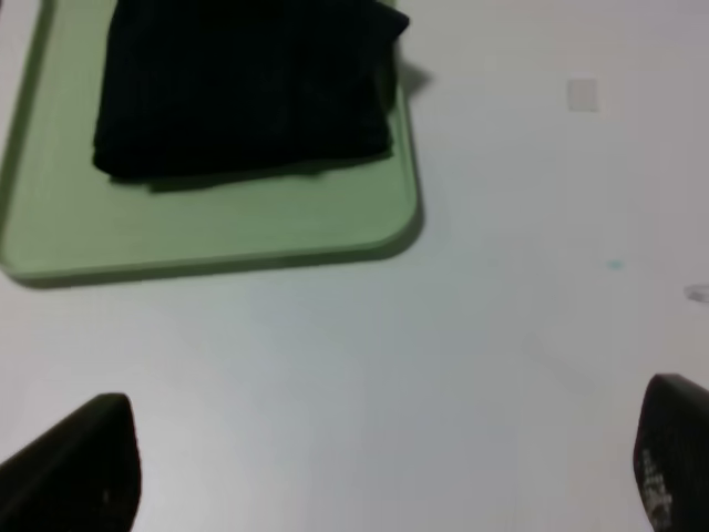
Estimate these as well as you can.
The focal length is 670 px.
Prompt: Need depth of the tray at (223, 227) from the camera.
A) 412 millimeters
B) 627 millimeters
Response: A

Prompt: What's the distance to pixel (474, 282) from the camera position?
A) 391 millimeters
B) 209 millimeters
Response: A

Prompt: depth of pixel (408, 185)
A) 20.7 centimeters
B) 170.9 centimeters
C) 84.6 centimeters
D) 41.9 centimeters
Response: D

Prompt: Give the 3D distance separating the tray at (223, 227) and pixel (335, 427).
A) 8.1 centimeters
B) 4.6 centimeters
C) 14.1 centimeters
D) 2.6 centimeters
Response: C

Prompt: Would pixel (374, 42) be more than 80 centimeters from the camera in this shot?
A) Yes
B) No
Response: B

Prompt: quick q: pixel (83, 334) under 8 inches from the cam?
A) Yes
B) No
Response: B

